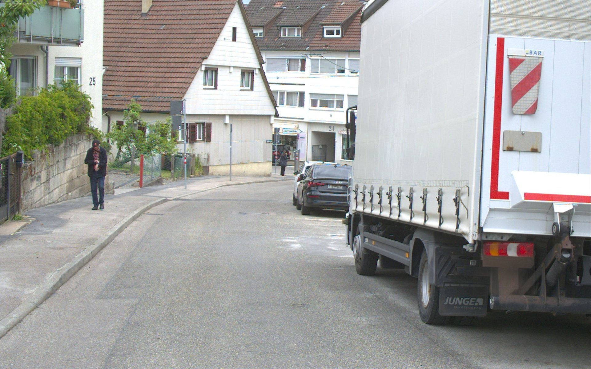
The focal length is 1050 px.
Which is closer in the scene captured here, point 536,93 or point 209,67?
point 536,93

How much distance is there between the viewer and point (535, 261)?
766cm

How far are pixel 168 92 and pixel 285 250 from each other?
40617 millimetres

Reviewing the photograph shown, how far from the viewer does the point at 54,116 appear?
25.3 meters

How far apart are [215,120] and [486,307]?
1955 inches

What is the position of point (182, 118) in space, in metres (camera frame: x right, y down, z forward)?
(-5.56, -3.09, 52.91)

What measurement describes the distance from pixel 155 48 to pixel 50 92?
3175 centimetres

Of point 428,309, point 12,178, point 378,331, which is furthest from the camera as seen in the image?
point 12,178

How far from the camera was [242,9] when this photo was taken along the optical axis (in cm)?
5856

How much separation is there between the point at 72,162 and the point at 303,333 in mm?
19382

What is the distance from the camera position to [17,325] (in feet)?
30.8

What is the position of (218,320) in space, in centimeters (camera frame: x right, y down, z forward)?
(-72, 133, 1006)

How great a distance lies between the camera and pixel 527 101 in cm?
771

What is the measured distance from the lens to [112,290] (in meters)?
12.4

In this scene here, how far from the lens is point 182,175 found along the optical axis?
49.7 m

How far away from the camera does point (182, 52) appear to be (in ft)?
192

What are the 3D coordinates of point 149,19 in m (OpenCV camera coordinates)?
(-8.43, -9.39, 61.83)

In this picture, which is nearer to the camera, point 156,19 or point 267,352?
point 267,352

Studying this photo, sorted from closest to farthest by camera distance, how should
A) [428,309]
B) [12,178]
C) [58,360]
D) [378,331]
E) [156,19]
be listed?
[58,360] → [378,331] → [428,309] → [12,178] → [156,19]

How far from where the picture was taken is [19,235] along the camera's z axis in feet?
57.1

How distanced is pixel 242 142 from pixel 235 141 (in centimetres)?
58

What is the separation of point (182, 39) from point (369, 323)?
50778mm

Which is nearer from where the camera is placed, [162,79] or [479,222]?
[479,222]
